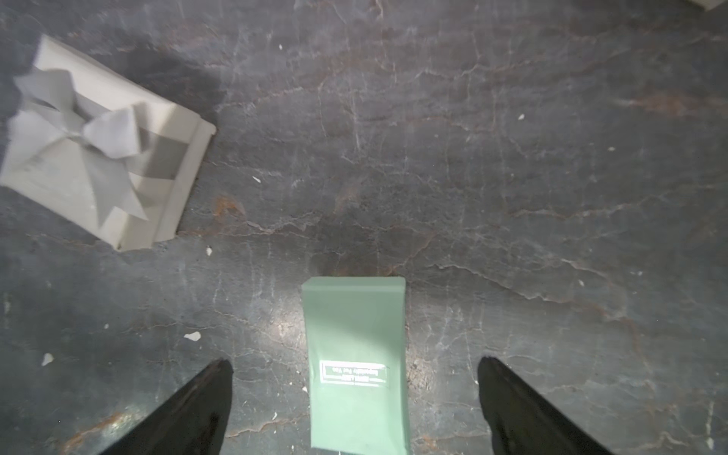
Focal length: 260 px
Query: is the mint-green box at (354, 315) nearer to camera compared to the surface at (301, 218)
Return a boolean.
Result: True
